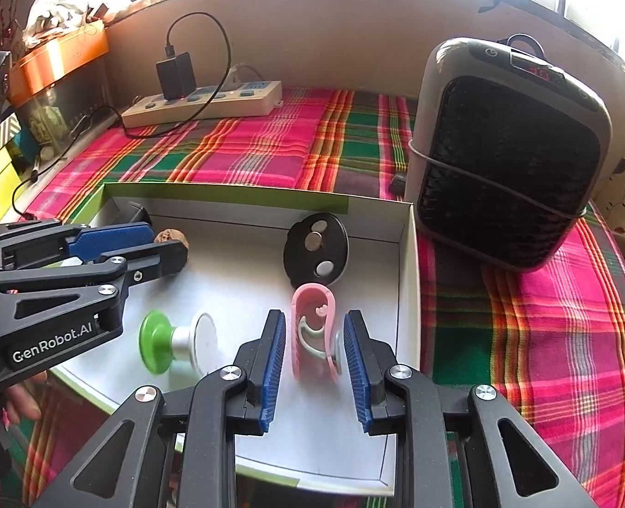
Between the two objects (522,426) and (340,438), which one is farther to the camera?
(340,438)

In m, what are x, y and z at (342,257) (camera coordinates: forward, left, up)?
(0.146, -0.015, -0.002)

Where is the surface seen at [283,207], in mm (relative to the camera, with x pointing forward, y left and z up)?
(174, 18, 29)

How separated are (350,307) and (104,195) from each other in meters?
0.213

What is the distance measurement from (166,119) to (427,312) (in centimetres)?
39.7

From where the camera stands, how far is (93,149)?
1.057ft

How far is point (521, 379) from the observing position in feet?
0.385

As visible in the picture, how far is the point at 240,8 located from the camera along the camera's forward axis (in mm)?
297

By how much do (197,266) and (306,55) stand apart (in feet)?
1.168

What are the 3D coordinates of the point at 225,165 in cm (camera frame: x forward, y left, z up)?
(24.5, 8.1, 8.2)

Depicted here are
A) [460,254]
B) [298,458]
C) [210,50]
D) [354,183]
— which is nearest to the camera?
[298,458]

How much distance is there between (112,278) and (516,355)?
20.9 centimetres

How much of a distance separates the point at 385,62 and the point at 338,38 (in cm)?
7.8

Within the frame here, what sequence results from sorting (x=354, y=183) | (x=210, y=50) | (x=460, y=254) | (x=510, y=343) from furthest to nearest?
1. (x=210, y=50)
2. (x=354, y=183)
3. (x=460, y=254)
4. (x=510, y=343)

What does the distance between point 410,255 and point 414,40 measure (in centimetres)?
34.7

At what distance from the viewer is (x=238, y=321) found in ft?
0.491

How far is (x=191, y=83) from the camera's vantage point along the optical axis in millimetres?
337

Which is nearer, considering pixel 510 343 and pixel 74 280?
pixel 74 280

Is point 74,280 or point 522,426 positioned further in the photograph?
point 74,280

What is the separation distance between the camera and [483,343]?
13.4 centimetres

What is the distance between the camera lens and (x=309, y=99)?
351 mm

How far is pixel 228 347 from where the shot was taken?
14.0 cm

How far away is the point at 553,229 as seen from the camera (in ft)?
0.379
